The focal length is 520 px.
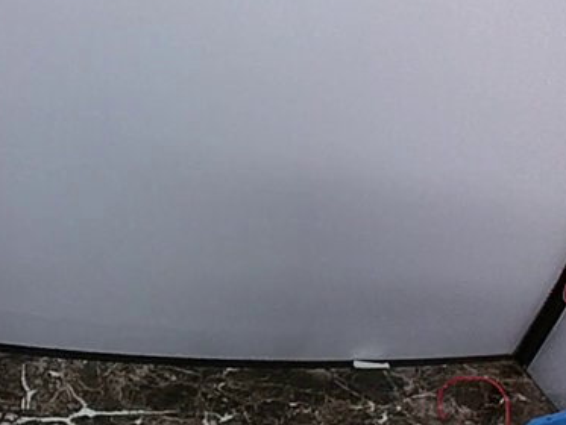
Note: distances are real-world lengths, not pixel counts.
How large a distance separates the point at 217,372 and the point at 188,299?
10.3 cm

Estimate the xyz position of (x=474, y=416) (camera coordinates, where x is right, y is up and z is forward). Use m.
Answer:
(0.292, -0.299, 0.705)

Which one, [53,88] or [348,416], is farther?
[348,416]

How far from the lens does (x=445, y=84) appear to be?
61.1cm

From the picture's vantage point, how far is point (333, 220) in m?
0.646

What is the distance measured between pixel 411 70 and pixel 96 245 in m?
0.416

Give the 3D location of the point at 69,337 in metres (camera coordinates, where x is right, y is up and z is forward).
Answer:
(-0.265, -0.157, 0.599)

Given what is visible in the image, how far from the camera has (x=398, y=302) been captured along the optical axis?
75.5cm

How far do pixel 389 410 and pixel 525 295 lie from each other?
0.373 meters

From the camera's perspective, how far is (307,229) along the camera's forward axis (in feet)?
2.104

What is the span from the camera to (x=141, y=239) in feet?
1.880

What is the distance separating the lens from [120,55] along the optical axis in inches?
18.69

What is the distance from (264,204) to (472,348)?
0.526 meters

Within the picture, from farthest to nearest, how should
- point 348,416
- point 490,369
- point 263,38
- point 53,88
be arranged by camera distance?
point 490,369 → point 348,416 → point 263,38 → point 53,88

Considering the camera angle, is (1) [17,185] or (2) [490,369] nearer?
(1) [17,185]

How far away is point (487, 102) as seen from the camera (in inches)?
25.36

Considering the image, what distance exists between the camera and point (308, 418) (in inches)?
24.17

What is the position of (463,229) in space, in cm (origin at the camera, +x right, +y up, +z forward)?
(26.4, -2.4, 73.3)

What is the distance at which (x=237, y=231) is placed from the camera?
0.609 m

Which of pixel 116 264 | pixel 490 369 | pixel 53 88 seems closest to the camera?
pixel 53 88

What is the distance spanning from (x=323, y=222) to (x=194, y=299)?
18.6cm

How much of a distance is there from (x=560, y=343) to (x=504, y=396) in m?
0.203

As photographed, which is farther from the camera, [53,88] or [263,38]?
[263,38]
